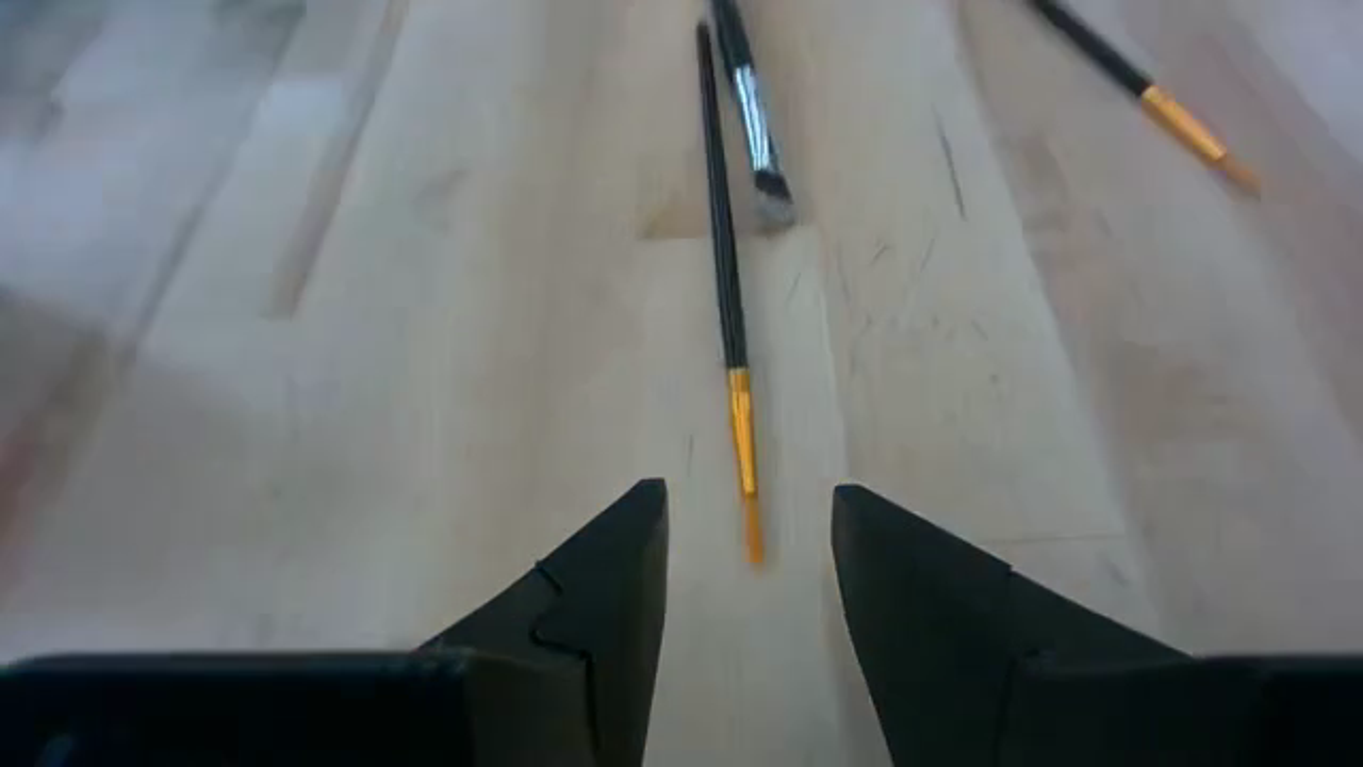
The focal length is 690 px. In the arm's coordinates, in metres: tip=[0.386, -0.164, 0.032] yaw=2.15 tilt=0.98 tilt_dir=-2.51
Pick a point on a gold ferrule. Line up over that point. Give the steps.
Gold ferrule: at (735, 405)
Where the gripper would land: (751, 554)
Offset right in the picture: about -0.002 m
Offset up in the picture: about 0.030 m
Picture right, in the arm's axes = (cos(yaw), sin(yaw)) = (cos(2.15), sin(2.15)) = (-0.547, 0.837)
Picture up, in the arm's axes = (-sin(yaw), cos(yaw)) = (-0.837, -0.547)
Move = offset right * picture right + offset up * picture up = -0.002 * (-0.547, 0.837) + 0.030 * (-0.837, -0.547) = (-0.024, -0.018) m
Target = tip + move = (0.386, -0.164) + (-0.024, -0.018) = (0.362, -0.182) m
Length of the move = sqrt((-0.024)^2 + (-0.018)^2) = 0.030 m
Lined up before moving (within 0.02 m)? 0.030 >= 0.02, so no
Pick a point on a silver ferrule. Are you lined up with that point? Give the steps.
Silver ferrule: at (750, 128)
Where the gripper would land: (751, 554)
Offset right in the picture: about 0.005 m
Offset up in the picture: about 0.110 m
Picture right, in the arm's axes = (cos(yaw), sin(yaw)) = (cos(2.15), sin(2.15)) = (-0.547, 0.837)
Picture up, in the arm's axes = (-sin(yaw), cos(yaw)) = (-0.837, -0.547)
Move = offset right * picture right + offset up * picture up = 0.005 * (-0.547, 0.837) + 0.110 * (-0.837, -0.547) = (-0.095, -0.056) m
Target = tip + move = (0.386, -0.164) + (-0.095, -0.056) = (0.291, -0.220) m
Length of the move = sqrt((-0.095)^2 + (-0.056)^2) = 0.110 m
Lined up (within 0.02 m)? 0.110 >= 0.02, so no
